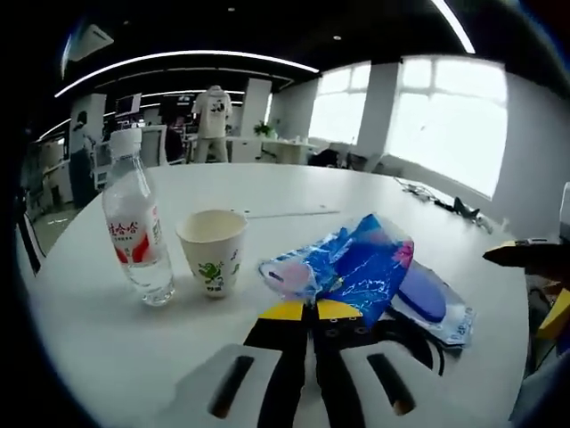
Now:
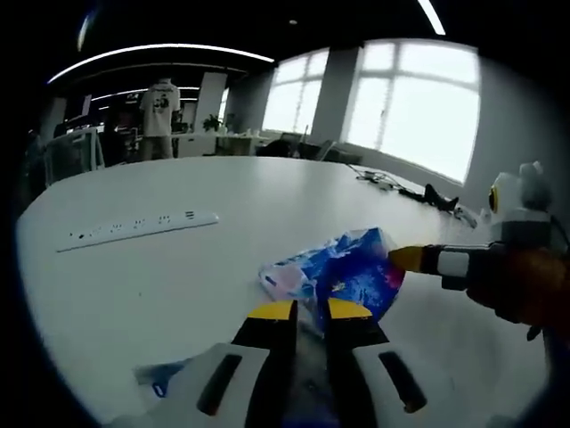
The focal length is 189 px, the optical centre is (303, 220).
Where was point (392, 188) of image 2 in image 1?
[429, 200]
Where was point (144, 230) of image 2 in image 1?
[301, 213]
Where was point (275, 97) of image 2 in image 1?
[320, 107]
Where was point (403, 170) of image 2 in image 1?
[440, 184]
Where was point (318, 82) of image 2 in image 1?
[362, 95]
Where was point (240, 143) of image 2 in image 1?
[289, 149]
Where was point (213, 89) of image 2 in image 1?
[258, 95]
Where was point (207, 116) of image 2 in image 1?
[257, 122]
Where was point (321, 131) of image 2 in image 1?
[366, 142]
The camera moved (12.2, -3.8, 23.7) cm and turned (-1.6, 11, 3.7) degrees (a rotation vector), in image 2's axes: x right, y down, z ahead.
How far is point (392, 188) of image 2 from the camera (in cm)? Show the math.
In image 1: (429, 200)
Lens distortion: too large to triangulate
Depth ≈ 76.2 cm
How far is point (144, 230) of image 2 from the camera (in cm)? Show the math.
In image 1: (301, 213)
Lens distortion: too large to triangulate
Depth ≈ 18.4 cm
